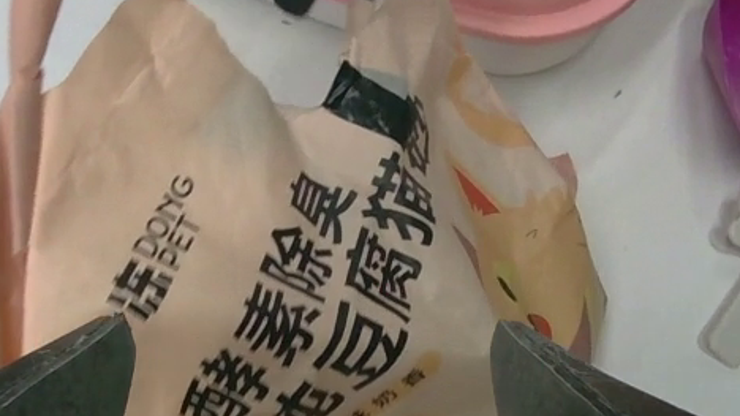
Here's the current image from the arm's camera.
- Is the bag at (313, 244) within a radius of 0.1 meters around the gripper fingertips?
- Yes
